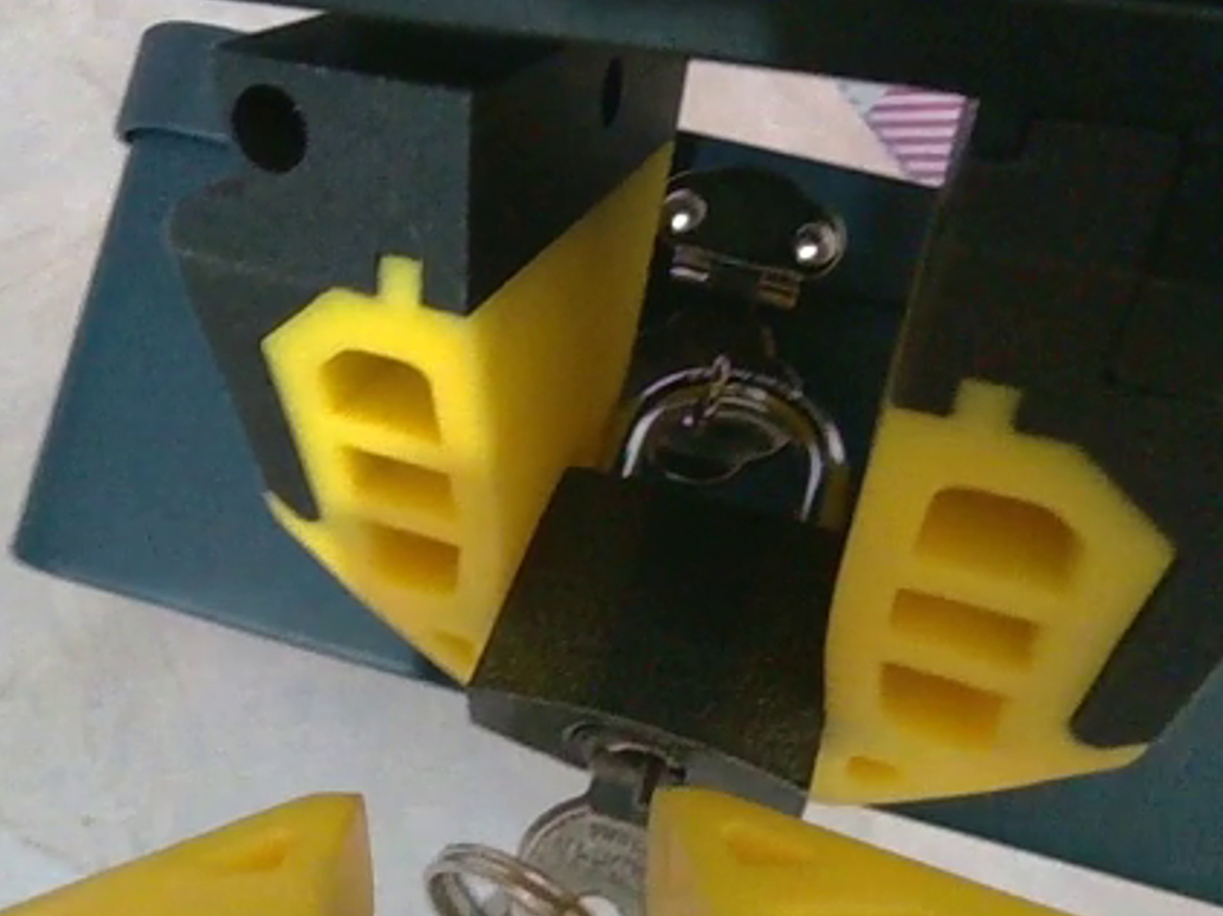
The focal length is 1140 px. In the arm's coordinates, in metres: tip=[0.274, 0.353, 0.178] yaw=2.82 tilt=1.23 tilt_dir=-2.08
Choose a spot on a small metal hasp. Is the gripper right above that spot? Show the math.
Small metal hasp: at (752, 247)
Spot straight below the gripper: below the image
Error right in the image ≈ 0.021 m
Error up in the image ≈ 0.066 m
Image right, in the arm's axes = (cos(yaw), sin(yaw)) = (cos(2.82), sin(2.82)) = (-0.949, 0.316)
Image up, in the arm's axes = (-sin(yaw), cos(yaw)) = (-0.316, -0.949)
Move = error right × image right + error up × image up = 0.021 × (-0.949, 0.316) + 0.066 × (-0.316, -0.949) = (-0.041, -0.056) m
Goal = tip + move = (0.274, 0.353) + (-0.041, -0.056) = (0.233, 0.297) m
Length of the move = √((-0.041)² + (-0.056)²) = 0.069 m
Lined up (within 0.02 m)? 0.069 ≥ 0.02, so no
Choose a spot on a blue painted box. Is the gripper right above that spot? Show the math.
Blue painted box: at (155, 453)
Spot straight below the gripper: below the image
Error right in the image ≈ -0.032 m
Error up in the image ≈ 0.057 m
Image right, in the arm's axes = (cos(yaw), sin(yaw)) = (cos(2.82), sin(2.82)) = (-0.949, 0.316)
Image up, in the arm's axes = (-sin(yaw), cos(yaw)) = (-0.316, -0.949)
Move = error right × image right + error up × image up = -0.032 × (-0.949, 0.316) + 0.057 × (-0.316, -0.949) = (0.012, -0.064) m
Goal = tip + move = (0.274, 0.353) + (0.012, -0.064) = (0.286, 0.289) m
Length of the move = √(0.012² + (-0.064)²) = 0.065 m
Lined up (within 0.02 m)? 0.065 ≥ 0.02, so no
